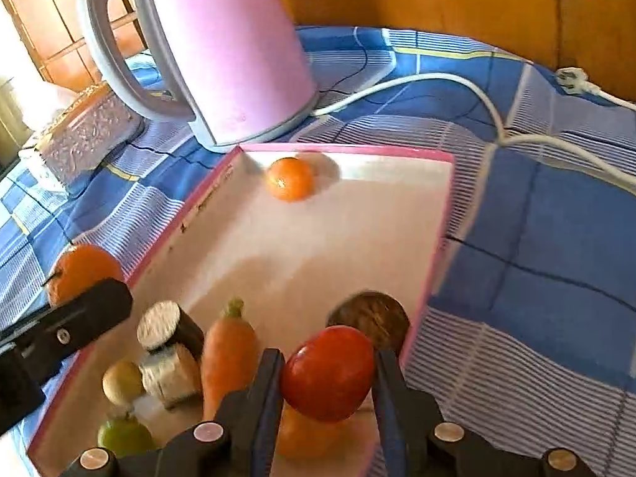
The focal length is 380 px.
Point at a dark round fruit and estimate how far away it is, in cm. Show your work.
Location: (370, 318)
Endpoints: (341, 302), (407, 334)
Span in pixels = sqrt((407 - 341)**2 + (334 - 302)**2) = 73 px
True span ~ 3.7 cm
Depth = focal length * true span / span in pixels = 380 * 3.7 / 73 = 19.3 cm
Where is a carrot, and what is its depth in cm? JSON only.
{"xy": [228, 355], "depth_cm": 18.5}
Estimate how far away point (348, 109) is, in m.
0.363
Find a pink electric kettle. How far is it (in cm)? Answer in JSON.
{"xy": [211, 28], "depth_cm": 27.6}
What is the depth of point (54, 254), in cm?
35.2
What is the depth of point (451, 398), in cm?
17.5
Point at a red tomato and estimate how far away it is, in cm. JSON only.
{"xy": [330, 370], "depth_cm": 10.2}
